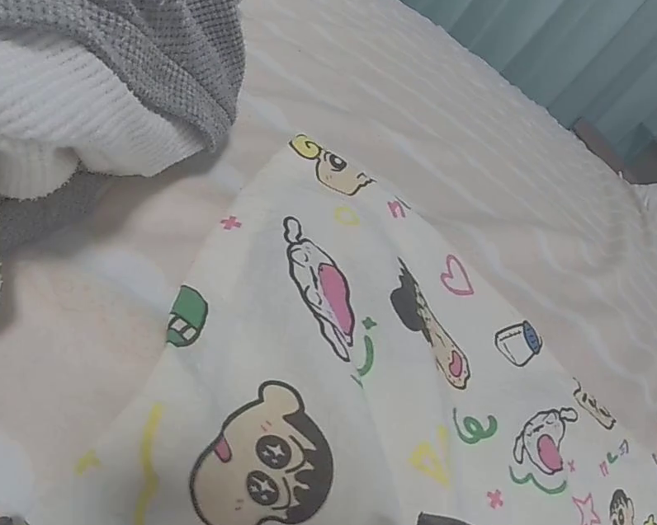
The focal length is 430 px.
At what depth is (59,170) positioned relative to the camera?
98 mm

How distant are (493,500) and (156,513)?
0.13m

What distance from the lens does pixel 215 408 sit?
117 millimetres

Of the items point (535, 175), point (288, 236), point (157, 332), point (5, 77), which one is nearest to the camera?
point (5, 77)

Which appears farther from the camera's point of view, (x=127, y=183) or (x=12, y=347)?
(x=127, y=183)

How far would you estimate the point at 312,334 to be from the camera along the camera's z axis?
0.15 meters

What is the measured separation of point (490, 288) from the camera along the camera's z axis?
0.25 m

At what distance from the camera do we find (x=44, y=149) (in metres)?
0.08

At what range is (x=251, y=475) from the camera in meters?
0.11

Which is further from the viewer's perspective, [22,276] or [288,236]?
[288,236]

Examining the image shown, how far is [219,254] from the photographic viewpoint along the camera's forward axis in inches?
6.00

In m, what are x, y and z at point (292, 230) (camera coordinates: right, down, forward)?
(-0.014, -0.013, 0.174)

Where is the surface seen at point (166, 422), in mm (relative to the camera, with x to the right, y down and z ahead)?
(-43, 44, 106)

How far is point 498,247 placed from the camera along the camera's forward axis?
303 mm

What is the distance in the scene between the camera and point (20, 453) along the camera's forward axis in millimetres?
81

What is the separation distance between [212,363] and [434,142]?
314mm

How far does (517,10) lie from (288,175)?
1.38m

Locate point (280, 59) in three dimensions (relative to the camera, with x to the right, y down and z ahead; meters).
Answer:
(-0.032, -0.158, 0.320)

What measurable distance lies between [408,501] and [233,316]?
0.09 metres

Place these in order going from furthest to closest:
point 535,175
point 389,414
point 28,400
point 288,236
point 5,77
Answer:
point 535,175
point 288,236
point 389,414
point 28,400
point 5,77

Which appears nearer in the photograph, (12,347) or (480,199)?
(12,347)

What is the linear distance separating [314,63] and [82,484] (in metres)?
0.35

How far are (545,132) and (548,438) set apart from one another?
2.589 ft
